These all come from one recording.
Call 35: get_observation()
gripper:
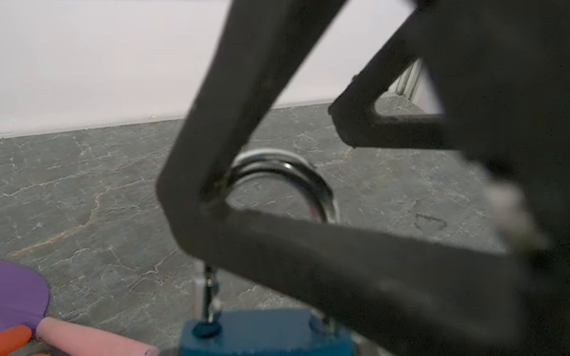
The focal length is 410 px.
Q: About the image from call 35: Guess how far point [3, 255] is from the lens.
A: 37.8 cm
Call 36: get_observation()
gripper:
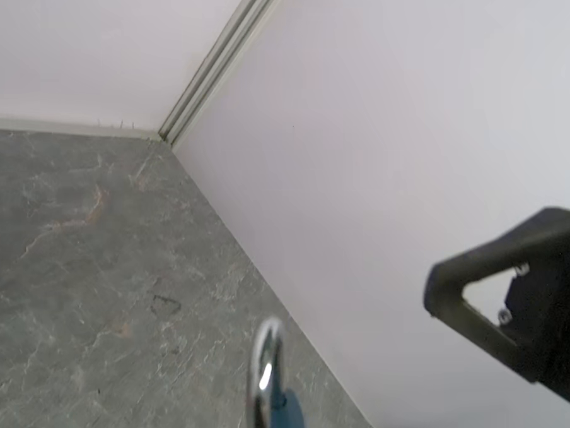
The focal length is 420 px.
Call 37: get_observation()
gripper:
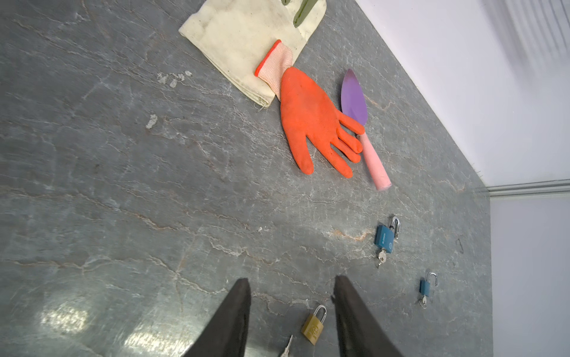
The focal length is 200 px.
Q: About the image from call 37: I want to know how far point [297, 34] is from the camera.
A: 32.4 cm
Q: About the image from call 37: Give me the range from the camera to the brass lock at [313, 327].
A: 25.5 cm
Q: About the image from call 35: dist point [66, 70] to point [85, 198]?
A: 18.6 cm
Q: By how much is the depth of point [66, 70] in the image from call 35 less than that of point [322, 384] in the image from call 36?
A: 13.3 cm
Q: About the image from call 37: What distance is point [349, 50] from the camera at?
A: 40.6 cm
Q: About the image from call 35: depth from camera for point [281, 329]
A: 9.5 cm
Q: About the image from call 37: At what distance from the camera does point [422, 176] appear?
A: 48.7 cm
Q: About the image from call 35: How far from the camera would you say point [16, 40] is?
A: 47.9 cm
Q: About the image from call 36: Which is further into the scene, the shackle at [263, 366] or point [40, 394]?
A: point [40, 394]
